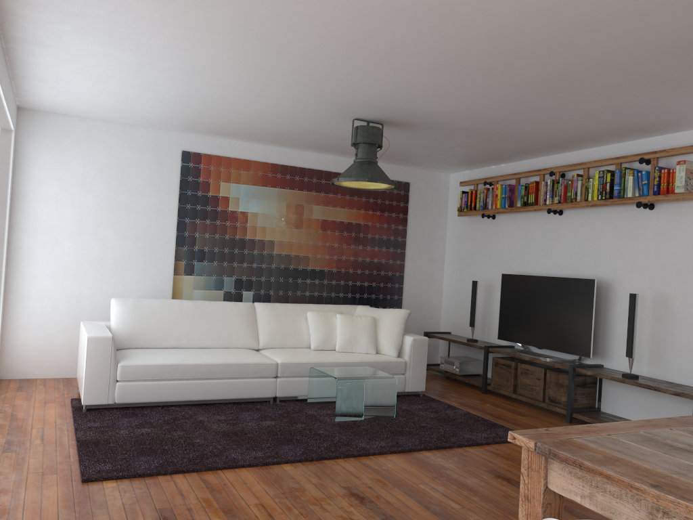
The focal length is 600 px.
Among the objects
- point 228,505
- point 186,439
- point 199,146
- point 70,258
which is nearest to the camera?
point 228,505

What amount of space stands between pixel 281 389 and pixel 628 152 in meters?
3.70

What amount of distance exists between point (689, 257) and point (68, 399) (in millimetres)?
5142

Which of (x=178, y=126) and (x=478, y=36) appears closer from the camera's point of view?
(x=478, y=36)

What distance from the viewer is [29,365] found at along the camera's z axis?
5.61 meters

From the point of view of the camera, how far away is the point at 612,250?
5.40 m

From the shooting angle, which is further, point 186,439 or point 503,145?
point 503,145

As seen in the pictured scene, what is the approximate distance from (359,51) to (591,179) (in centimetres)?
293

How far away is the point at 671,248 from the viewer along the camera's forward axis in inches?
192

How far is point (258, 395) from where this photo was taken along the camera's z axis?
5108mm

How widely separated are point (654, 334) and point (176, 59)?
426 centimetres

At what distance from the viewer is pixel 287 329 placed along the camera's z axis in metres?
5.82

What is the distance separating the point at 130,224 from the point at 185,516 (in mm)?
3754

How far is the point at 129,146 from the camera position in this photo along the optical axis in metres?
5.96

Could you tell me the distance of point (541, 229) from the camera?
620cm

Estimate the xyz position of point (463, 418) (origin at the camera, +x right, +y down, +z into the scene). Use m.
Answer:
(0.99, 1.34, 5.08)

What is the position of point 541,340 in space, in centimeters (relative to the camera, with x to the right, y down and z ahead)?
(190, 78, 585)

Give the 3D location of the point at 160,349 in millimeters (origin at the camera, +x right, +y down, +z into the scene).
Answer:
(-1621, 780, 5219)

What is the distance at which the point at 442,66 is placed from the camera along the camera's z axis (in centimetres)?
368

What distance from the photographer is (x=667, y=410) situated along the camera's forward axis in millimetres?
4829

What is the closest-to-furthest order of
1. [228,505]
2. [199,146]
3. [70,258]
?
1. [228,505]
2. [70,258]
3. [199,146]

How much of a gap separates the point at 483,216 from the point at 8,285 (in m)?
4.89
